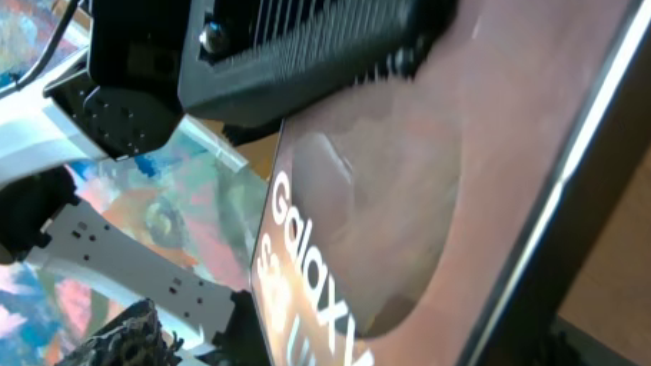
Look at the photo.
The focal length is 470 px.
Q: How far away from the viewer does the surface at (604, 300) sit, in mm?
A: 396 mm
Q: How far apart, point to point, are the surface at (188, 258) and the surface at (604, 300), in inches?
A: 38 in
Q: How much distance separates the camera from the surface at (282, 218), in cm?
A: 11 cm
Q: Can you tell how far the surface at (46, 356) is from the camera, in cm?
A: 126 cm
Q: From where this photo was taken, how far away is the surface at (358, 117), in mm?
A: 77 mm
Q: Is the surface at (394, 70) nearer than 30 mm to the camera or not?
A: no
